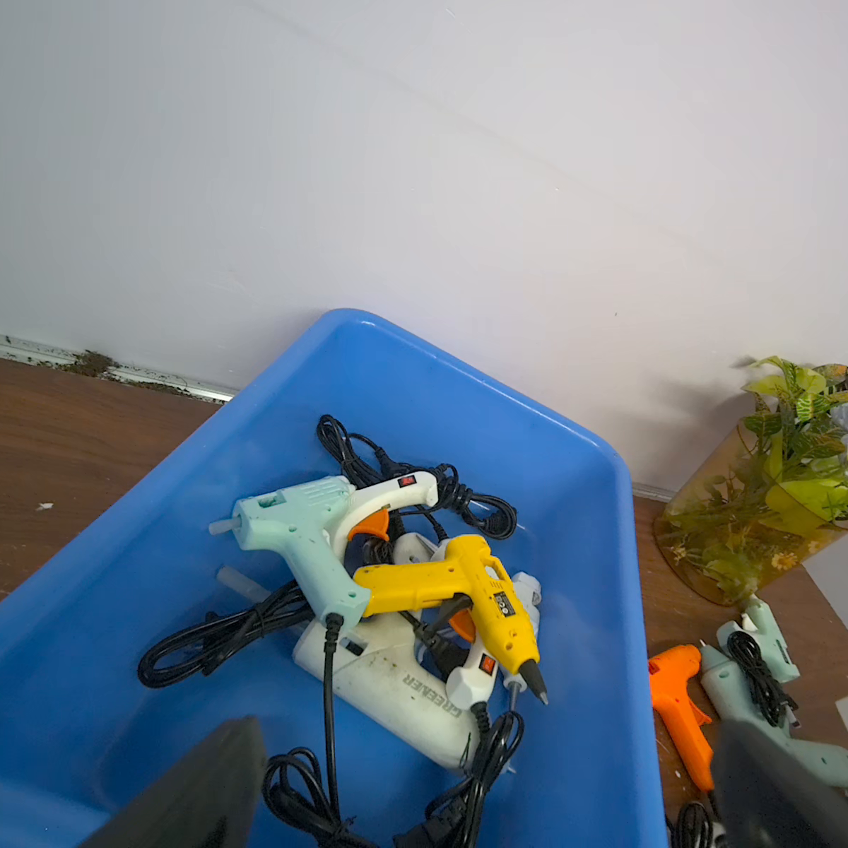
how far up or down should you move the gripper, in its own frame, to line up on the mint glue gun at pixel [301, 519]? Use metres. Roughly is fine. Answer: down: 0.10
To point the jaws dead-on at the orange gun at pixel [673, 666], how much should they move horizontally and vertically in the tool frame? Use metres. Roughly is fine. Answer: right: 0.18, down: 0.28
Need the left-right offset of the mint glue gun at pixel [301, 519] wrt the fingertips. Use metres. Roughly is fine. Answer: left: 0.12
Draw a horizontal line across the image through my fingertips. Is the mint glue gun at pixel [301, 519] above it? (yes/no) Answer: yes
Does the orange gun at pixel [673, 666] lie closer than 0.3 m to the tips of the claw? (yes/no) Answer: no
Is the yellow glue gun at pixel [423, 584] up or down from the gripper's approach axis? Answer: down
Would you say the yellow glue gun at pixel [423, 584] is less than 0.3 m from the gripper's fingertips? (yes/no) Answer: yes
